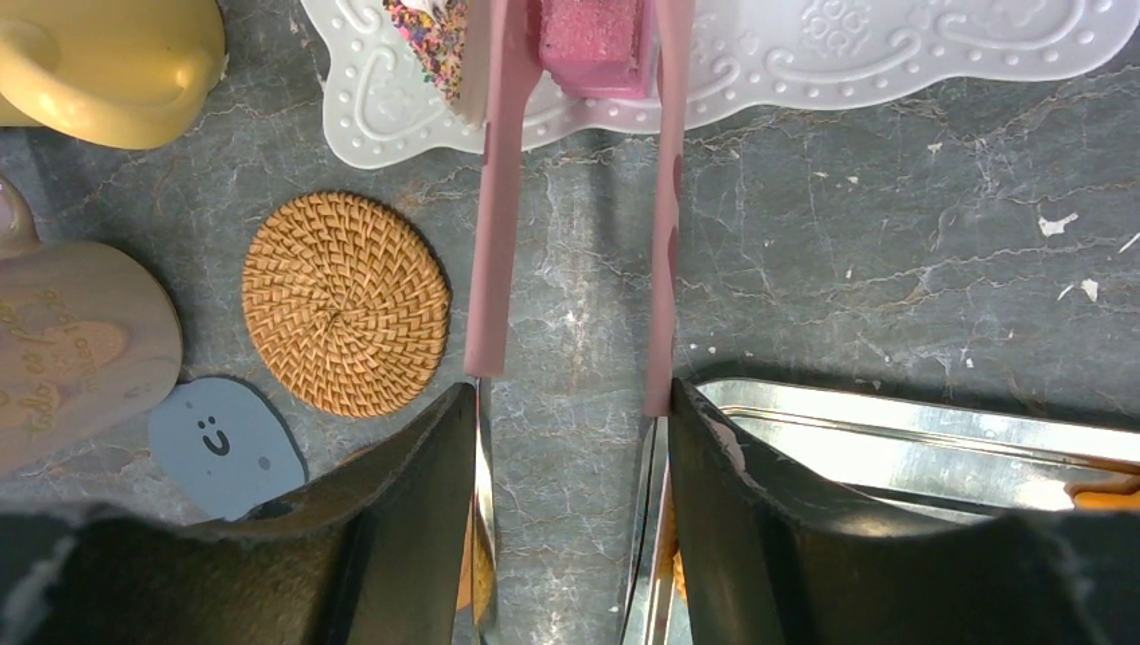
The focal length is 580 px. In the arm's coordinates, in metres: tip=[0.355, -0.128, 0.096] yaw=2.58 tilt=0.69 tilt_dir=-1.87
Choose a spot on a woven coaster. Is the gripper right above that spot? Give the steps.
Woven coaster: pixel (346, 296)
Where the gripper would land: (618, 326)
Gap right in the picture ≈ -0.115 m
Gap up in the picture ≈ 0.010 m
Picture right, in the arm's axes = (cos(yaw), sin(yaw)) = (cos(2.58), sin(2.58)) = (-0.846, 0.533)
Picture up, in the arm's axes = (-sin(yaw), cos(yaw)) = (-0.533, -0.846)
Move = gap right · picture right + gap up · picture up = -0.115 · (-0.846, 0.533) + 0.010 · (-0.533, -0.846) = (0.092, -0.070) m
Target = tip + move = (0.355, -0.128) + (0.092, -0.070) = (0.447, -0.198) m
Length of the move = √(0.092² + (-0.070)²) = 0.116 m
Lined up (within 0.02 m)? 0.116 ≥ 0.02, so no
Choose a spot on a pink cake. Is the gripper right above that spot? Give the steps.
Pink cake: pixel (596, 40)
Where the gripper would land: (618, 326)
Gap right in the picture ≈ 0.002 m
Gap up in the picture ≈ 0.091 m
Picture right, in the arm's axes = (cos(yaw), sin(yaw)) = (cos(2.58), sin(2.58)) = (-0.846, 0.533)
Picture up, in the arm's axes = (-sin(yaw), cos(yaw)) = (-0.533, -0.846)
Move = gap right · picture right + gap up · picture up = 0.002 · (-0.846, 0.533) + 0.091 · (-0.533, -0.846) = (-0.050, -0.076) m
Target = tip + move = (0.355, -0.128) + (-0.050, -0.076) = (0.305, -0.204) m
Length of the move = √((-0.050)² + (-0.076)²) = 0.091 m
Lined up (within 0.02 m)? 0.091 ≥ 0.02, so no
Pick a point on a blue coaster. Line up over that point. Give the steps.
Blue coaster: pixel (223, 449)
Where the gripper would land: (618, 326)
Gap right in the picture ≈ -0.198 m
Gap up in the picture ≈ -0.072 m
Picture right, in the arm's axes = (cos(yaw), sin(yaw)) = (cos(2.58), sin(2.58)) = (-0.846, 0.533)
Picture up, in the arm's axes = (-sin(yaw), cos(yaw)) = (-0.533, -0.846)
Move = gap right · picture right + gap up · picture up = -0.198 · (-0.846, 0.533) + (-0.072) · (-0.533, -0.846) = (0.206, -0.045) m
Target = tip + move = (0.355, -0.128) + (0.206, -0.045) = (0.561, -0.173) m
Length of the move = √(0.206² + (-0.045)²) = 0.211 m
Lined up before moving (within 0.02 m)? 0.211 ≥ 0.02, so no
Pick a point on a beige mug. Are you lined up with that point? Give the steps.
Beige mug: pixel (89, 321)
Where the gripper would land: (618, 326)
Gap right in the picture ≈ -0.210 m
Gap up in the picture ≈ 0.003 m
Picture right, in the arm's axes = (cos(yaw), sin(yaw)) = (cos(2.58), sin(2.58)) = (-0.846, 0.533)
Picture up, in the arm's axes = (-sin(yaw), cos(yaw)) = (-0.533, -0.846)
Move = gap right · picture right + gap up · picture up = -0.210 · (-0.846, 0.533) + 0.003 · (-0.533, -0.846) = (0.176, -0.114) m
Target = tip + move = (0.355, -0.128) + (0.176, -0.114) = (0.531, -0.242) m
Length of the move = √(0.176² + (-0.114)²) = 0.210 m
Lined up (within 0.02 m)? 0.210 ≥ 0.02, so no
